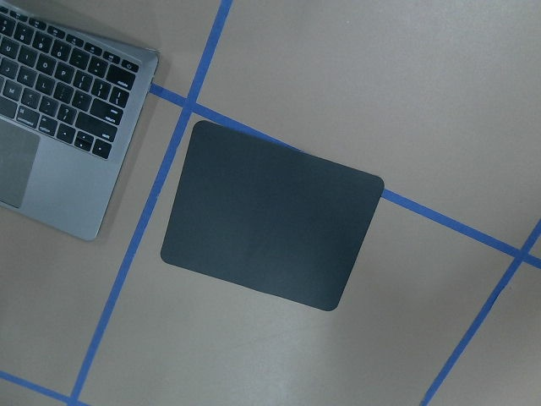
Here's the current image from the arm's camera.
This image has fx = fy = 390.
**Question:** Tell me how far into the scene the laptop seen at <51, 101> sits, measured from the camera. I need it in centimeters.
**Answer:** 39.2cm

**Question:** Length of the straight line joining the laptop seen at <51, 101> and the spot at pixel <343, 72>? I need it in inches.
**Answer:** 11.6in

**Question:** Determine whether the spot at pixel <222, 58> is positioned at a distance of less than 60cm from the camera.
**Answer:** Yes

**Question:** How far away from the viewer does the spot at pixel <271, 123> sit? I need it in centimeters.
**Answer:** 40.2cm

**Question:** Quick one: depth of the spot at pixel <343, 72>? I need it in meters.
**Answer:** 0.388m

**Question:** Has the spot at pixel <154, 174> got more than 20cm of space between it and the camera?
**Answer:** Yes

